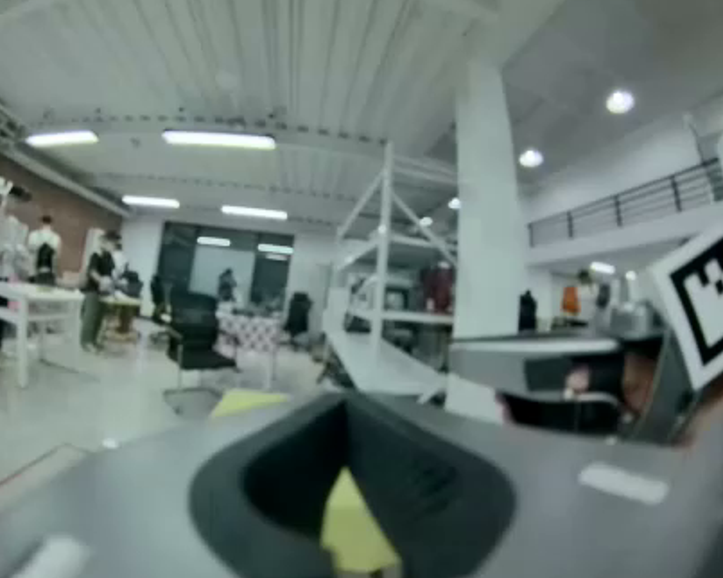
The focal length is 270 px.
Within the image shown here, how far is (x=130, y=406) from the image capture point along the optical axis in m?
1.673

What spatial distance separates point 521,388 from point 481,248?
1282 mm

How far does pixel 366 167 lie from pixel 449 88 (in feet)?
5.672

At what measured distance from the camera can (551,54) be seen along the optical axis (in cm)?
138.0

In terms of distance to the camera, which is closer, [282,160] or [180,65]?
[180,65]

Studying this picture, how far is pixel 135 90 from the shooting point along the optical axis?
173.9 cm

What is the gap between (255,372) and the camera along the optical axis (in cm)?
325.1

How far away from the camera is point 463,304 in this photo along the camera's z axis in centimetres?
141.1

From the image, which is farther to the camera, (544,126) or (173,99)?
(544,126)

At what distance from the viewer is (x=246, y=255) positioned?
5481 millimetres

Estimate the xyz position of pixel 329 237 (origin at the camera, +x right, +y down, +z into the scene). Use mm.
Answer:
(-722, -1147, 5954)

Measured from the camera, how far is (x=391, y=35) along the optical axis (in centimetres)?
140.7

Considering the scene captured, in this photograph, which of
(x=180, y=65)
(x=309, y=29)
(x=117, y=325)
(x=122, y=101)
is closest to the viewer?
(x=309, y=29)

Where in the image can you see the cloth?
[350,517]

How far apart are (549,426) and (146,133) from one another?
12.599ft

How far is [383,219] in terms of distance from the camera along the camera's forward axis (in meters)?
1.432

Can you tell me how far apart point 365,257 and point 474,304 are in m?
1.006

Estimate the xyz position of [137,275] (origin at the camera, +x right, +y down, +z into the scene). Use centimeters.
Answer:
(-393.6, -15.1, 388.0)
